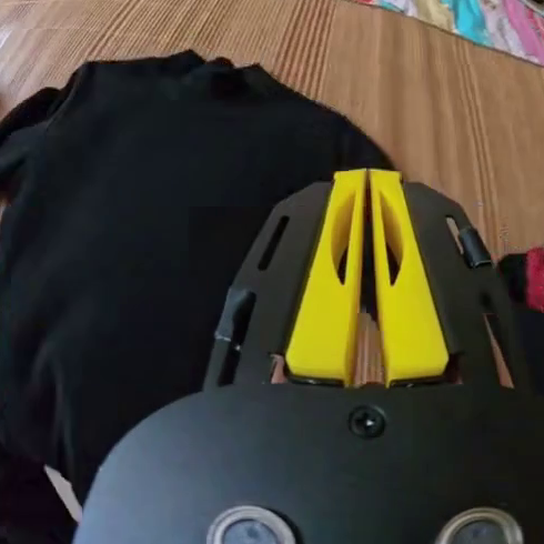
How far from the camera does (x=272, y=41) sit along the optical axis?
0.432 meters

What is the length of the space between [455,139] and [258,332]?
0.504 metres

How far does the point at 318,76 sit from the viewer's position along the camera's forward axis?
423 millimetres

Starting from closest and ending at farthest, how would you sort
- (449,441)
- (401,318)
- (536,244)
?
(449,441)
(401,318)
(536,244)

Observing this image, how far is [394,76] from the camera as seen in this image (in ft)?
1.407

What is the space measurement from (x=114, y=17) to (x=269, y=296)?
25.33 inches

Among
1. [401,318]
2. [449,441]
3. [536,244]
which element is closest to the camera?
[449,441]

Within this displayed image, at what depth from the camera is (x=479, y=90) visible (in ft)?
1.413

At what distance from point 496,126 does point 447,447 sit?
60.3 cm

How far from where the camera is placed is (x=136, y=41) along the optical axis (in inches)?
16.54

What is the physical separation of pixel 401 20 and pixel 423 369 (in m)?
0.690

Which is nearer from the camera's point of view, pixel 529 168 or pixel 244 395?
pixel 244 395

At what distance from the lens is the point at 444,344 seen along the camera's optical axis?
0.062m

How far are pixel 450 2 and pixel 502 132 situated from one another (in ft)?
1.369

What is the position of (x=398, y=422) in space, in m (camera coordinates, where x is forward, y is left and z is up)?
(0.050, -0.020, -0.027)

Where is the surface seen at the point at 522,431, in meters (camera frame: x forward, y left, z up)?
(0.042, -0.040, -0.032)

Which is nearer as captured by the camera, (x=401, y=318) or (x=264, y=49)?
(x=401, y=318)

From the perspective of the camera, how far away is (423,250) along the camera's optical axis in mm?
78

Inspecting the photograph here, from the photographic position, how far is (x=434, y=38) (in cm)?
44.8

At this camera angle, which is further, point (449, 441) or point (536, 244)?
point (536, 244)

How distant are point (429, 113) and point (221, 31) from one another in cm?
39.2

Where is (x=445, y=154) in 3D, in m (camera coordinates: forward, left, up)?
(0.409, -0.269, 0.175)

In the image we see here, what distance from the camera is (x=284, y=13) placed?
1.458 ft
